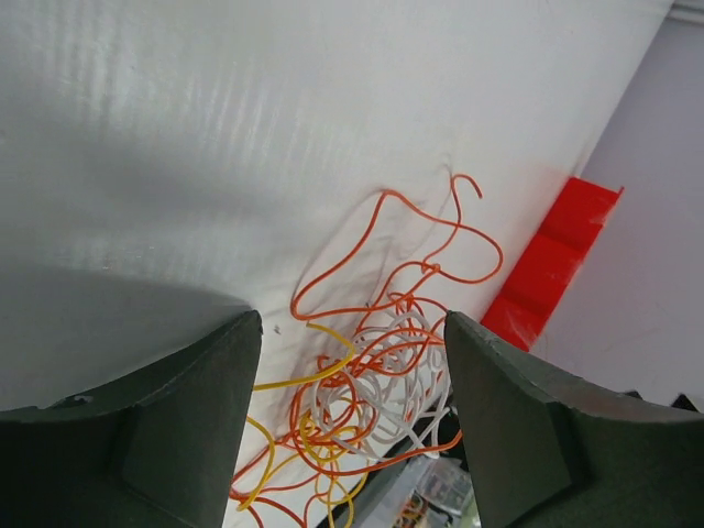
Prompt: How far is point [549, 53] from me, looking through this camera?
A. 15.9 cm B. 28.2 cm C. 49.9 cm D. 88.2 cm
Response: B

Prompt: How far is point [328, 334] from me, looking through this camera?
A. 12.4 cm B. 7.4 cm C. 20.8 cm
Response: C

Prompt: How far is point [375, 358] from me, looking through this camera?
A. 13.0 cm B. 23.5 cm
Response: B

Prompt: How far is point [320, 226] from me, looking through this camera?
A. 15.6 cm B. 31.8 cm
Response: A

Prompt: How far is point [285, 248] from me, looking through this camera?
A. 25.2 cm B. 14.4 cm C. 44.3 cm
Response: B

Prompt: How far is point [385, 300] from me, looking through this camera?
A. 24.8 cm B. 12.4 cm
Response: A

